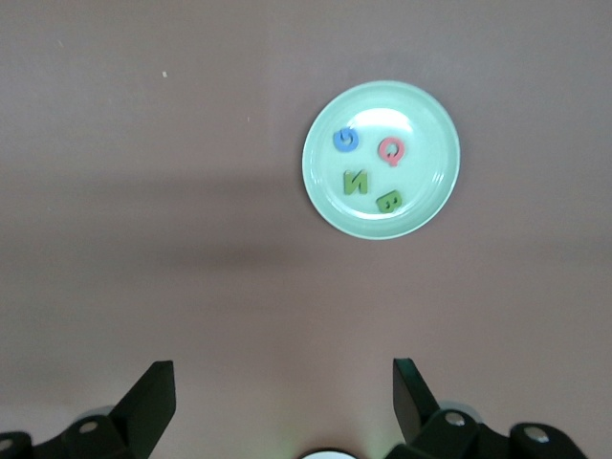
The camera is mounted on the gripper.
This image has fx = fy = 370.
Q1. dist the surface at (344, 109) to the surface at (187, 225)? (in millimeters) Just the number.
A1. 266

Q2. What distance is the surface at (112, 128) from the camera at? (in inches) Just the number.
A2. 19.2

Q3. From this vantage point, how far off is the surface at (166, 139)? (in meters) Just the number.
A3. 0.490

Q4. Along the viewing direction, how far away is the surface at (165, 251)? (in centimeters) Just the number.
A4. 53.4

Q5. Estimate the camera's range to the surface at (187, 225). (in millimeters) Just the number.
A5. 522

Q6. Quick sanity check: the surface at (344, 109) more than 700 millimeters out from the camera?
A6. no

